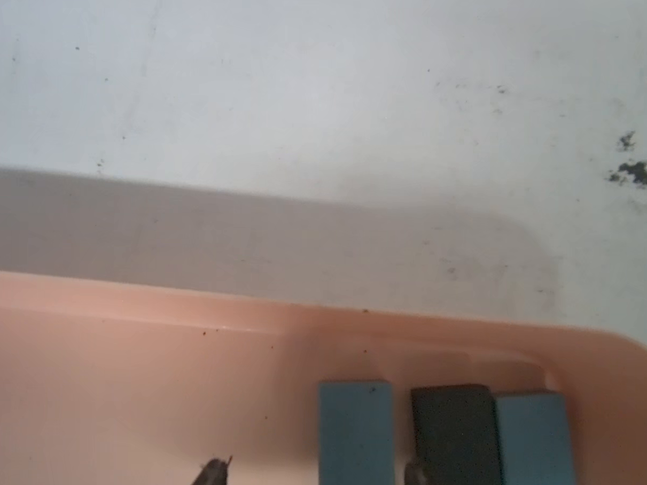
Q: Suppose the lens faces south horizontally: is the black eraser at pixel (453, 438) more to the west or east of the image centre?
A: west
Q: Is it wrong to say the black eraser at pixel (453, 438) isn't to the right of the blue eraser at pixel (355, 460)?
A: yes
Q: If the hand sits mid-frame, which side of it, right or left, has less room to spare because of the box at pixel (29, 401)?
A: left
